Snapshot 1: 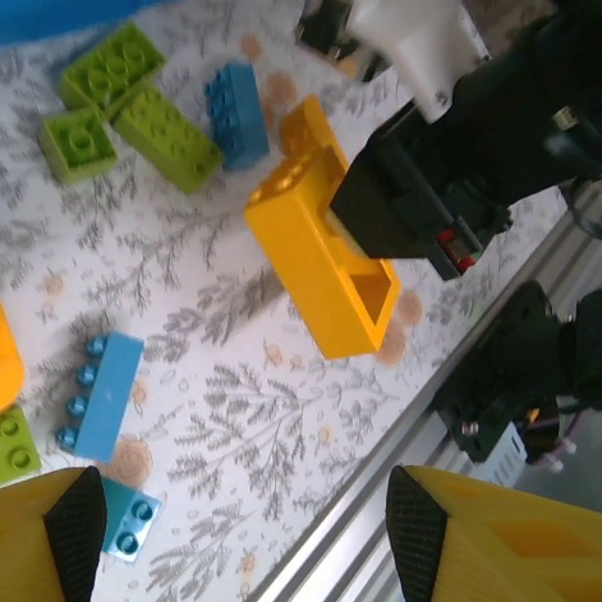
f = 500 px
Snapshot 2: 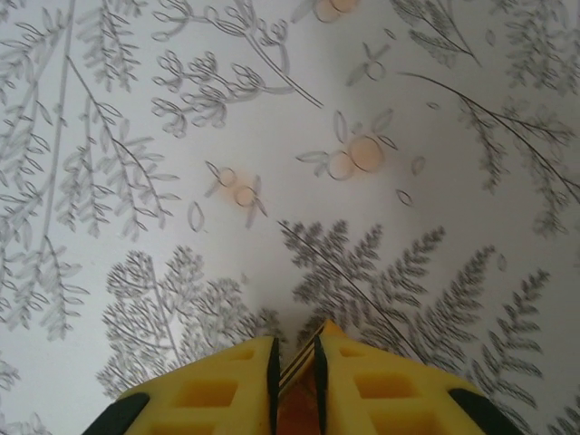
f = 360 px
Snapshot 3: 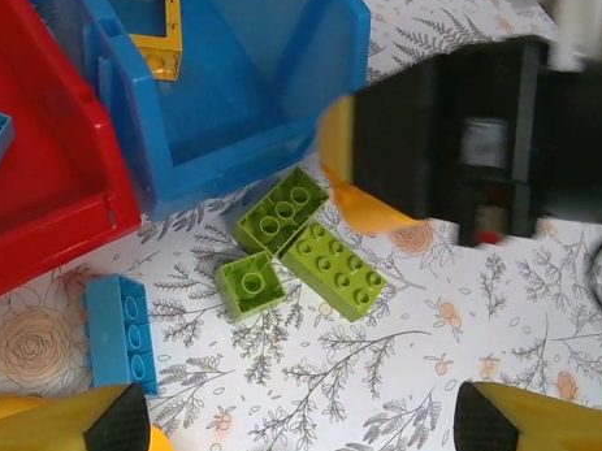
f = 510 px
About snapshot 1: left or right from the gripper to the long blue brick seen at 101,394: left
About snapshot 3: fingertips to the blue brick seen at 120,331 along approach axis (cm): 13.5
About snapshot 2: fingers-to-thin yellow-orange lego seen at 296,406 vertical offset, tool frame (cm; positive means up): -2.7
